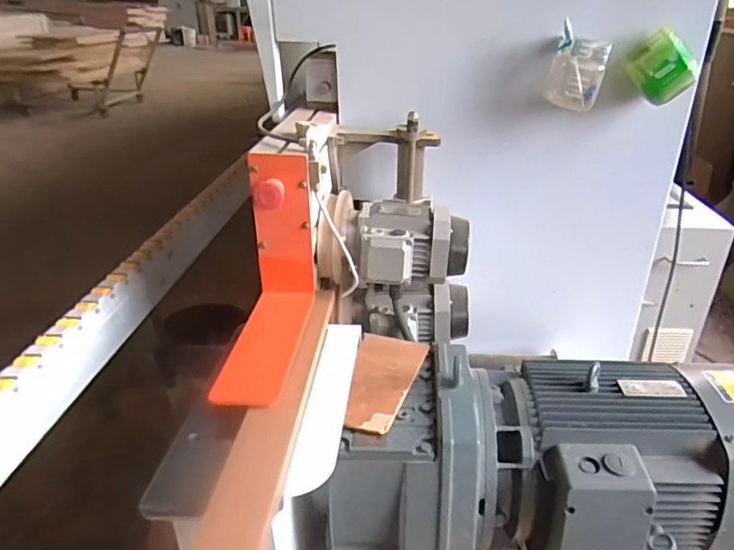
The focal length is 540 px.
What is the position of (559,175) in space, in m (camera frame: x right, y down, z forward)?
(0.394, -0.203, 1.079)

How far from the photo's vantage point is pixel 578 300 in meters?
1.187

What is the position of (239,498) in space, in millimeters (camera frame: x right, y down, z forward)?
(-117, 208, 519)

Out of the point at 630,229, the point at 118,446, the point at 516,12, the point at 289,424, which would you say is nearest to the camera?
the point at 289,424

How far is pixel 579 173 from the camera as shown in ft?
3.472

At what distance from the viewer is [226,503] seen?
0.513 m

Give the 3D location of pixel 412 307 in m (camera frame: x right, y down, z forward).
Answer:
(0.079, 0.055, 0.918)

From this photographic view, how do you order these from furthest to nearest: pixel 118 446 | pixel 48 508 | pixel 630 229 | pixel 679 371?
1. pixel 118 446
2. pixel 48 508
3. pixel 630 229
4. pixel 679 371

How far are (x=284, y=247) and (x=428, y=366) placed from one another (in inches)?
10.60

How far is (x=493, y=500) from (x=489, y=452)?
0.059 m

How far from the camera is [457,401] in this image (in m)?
0.679

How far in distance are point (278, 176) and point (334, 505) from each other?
431mm

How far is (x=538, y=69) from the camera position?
36.24 inches

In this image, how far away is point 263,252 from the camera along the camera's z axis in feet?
2.659

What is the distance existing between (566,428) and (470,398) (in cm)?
12.3

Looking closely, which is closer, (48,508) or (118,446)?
(48,508)

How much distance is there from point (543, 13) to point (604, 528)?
0.789 meters

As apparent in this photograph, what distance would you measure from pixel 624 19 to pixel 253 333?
0.783 m

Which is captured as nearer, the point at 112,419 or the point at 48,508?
the point at 48,508

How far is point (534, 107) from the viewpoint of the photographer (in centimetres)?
97.2

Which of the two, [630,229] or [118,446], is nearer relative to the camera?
[630,229]

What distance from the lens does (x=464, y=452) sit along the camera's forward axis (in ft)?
2.034

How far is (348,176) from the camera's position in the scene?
106.1cm
